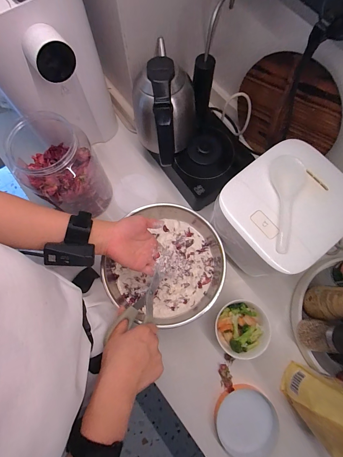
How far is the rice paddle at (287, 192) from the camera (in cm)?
42.6
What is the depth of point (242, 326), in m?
0.49
